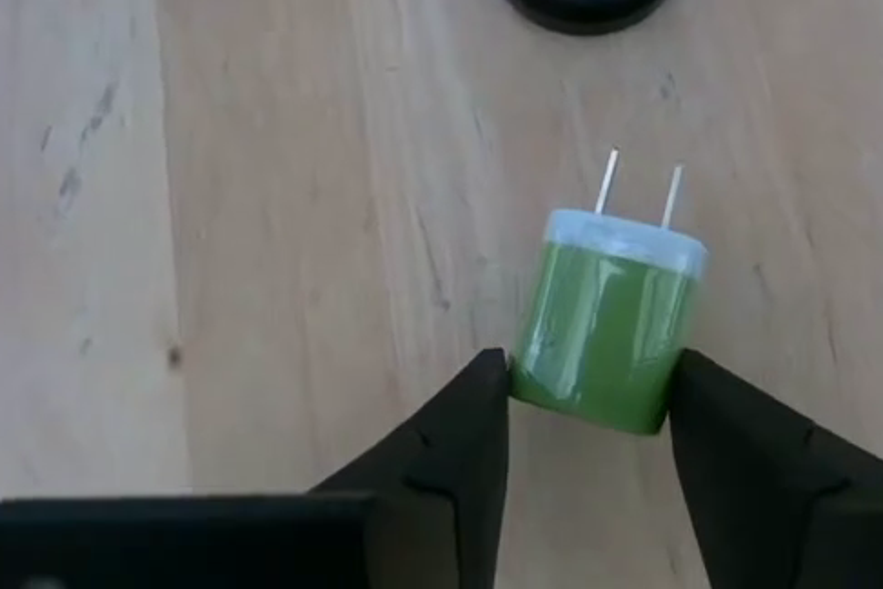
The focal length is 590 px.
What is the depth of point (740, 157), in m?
0.13
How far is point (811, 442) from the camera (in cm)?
7.0
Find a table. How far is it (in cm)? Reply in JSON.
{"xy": [273, 262], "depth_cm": 13.0}
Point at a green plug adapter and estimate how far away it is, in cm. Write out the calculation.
Location: (607, 328)
Opposite edges: (543, 269), (690, 309)
Size in the image = √((690 - 543)² + (309 - 269)²) = 152 px
True size ≈ 2.5 cm
Distance from the camera = focal length · true size / size in the image = 590 · 2.5 / 152 = 9.7 cm
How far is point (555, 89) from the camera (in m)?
0.13
